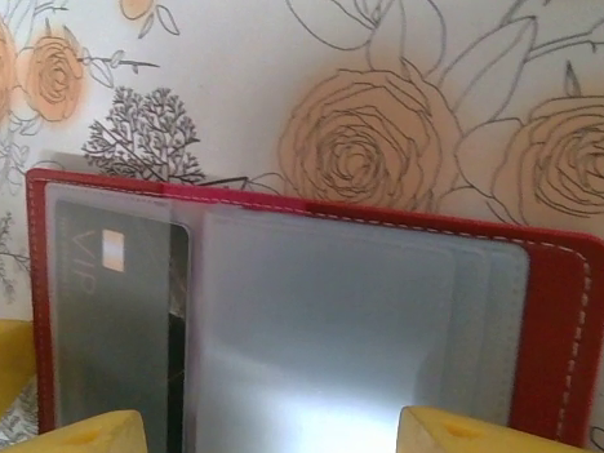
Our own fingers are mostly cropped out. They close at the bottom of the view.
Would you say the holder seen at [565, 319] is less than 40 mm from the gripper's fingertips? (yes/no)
no
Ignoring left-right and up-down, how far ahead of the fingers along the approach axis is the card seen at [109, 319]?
Approximately 54 mm.
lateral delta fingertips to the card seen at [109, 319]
46 mm left.
